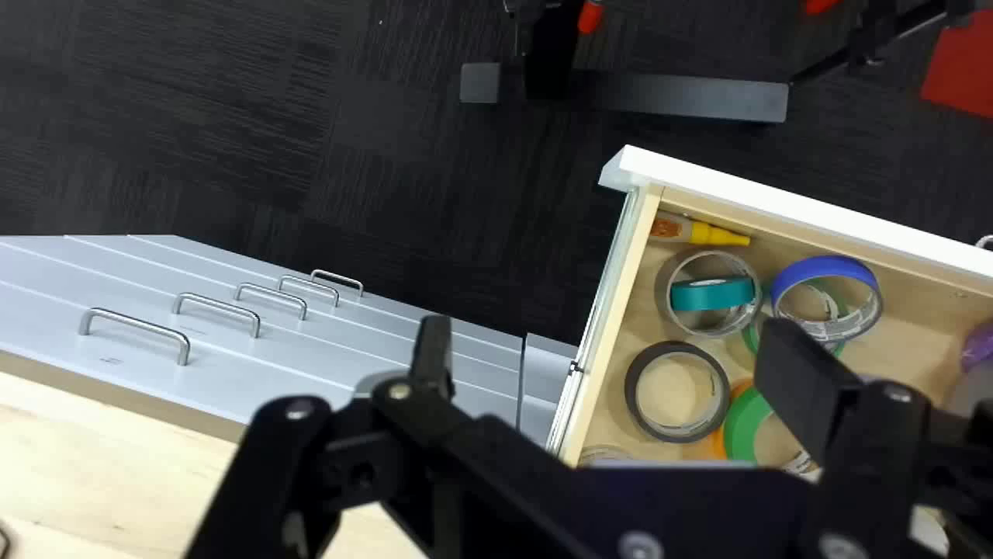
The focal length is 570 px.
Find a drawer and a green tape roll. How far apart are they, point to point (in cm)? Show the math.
Drawer: at (932, 270), depth ~ 45.9 cm
Green tape roll: at (711, 293), depth ~ 48.6 cm
Offset in the image plane ~ 16.9 cm
Depth offset = 48.6 - 45.9 = 2.7 cm
Total distance = sqrt(offset in the image plane**2 + depth offset**2) = sqrt(16.9**2 + 2.7**2) = 17.1 cm
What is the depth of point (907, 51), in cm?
119.6
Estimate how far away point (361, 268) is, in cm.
129.9
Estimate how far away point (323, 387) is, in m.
0.603
